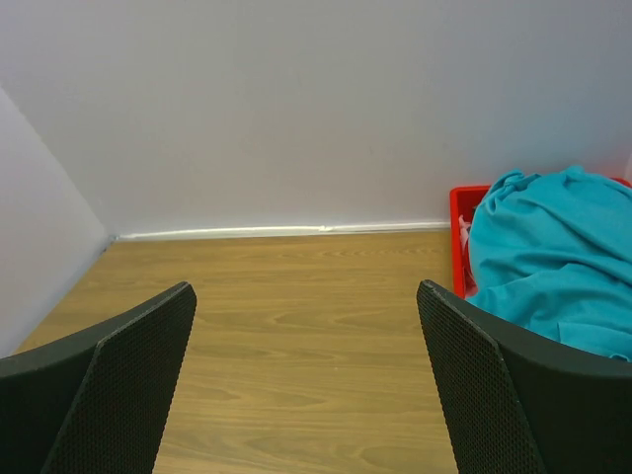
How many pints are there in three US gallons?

There are 24 US pints in three US gallons.

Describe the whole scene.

Two dark gripper fingers reach in from the bottom corners over a mostly bare wooden surface. A red container with teal cloth in it sits on the right, and plain pale walls stand behind and to the left.

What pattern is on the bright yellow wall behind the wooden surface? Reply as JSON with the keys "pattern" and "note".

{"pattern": null, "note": "The wall is not bright yellow; it is a plain whitish grey with no visible pattern."}

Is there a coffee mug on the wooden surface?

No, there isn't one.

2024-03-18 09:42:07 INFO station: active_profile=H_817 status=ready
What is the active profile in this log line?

H_817

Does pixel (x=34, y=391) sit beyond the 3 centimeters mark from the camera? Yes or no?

Yes

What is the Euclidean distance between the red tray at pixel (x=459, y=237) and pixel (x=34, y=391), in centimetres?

64.5 centimeters

